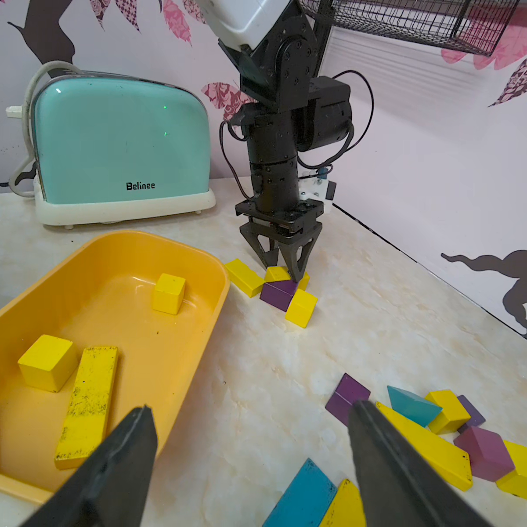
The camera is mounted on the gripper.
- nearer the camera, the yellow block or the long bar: long bar
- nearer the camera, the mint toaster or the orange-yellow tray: orange-yellow tray
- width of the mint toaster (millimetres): 243
